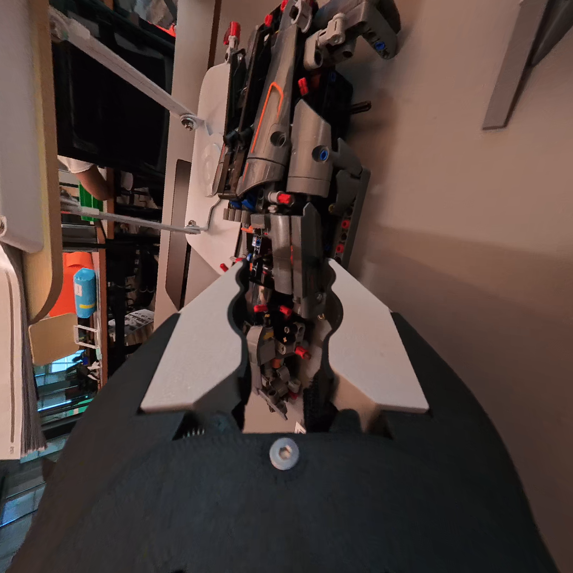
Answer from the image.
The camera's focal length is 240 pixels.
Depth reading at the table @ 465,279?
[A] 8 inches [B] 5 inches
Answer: [B] 5 inches
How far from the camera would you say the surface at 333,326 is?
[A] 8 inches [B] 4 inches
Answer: [B] 4 inches
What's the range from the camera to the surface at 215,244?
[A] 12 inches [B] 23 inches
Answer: [A] 12 inches
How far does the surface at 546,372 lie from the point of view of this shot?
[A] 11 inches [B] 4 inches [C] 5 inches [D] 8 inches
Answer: [B] 4 inches
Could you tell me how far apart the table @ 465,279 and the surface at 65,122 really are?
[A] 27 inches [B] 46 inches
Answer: [B] 46 inches
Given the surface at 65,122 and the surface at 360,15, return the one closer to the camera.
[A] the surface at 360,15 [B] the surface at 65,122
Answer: [A] the surface at 360,15
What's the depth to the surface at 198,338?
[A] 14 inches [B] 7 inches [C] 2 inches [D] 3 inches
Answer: [D] 3 inches
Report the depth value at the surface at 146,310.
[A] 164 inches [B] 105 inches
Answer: [B] 105 inches
